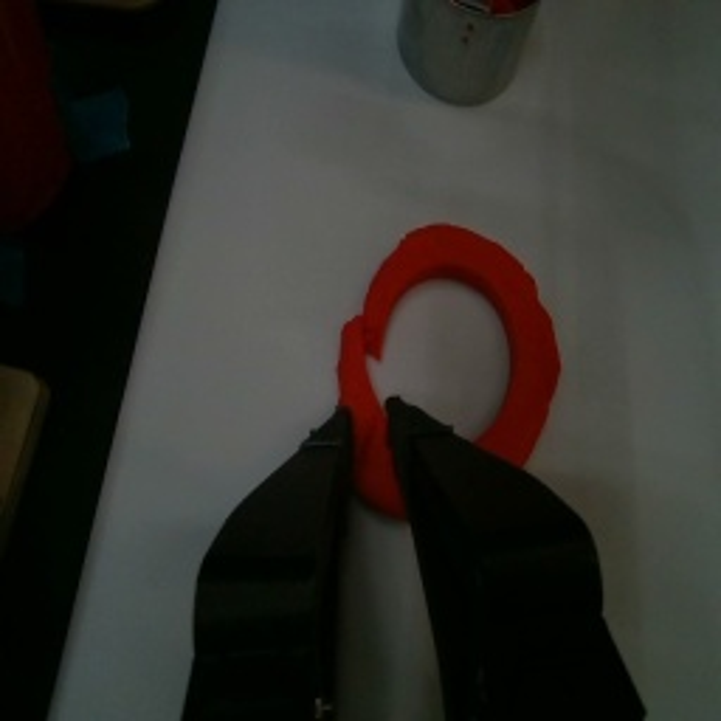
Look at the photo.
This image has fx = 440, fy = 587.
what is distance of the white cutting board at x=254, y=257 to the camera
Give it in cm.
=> 15.6 cm
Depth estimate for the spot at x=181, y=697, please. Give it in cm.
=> 12.1 cm
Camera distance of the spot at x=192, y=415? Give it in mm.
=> 139 mm
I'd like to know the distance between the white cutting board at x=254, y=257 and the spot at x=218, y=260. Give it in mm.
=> 13 mm
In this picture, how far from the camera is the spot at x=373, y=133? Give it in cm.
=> 17.3 cm
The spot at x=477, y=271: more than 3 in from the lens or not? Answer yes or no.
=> yes
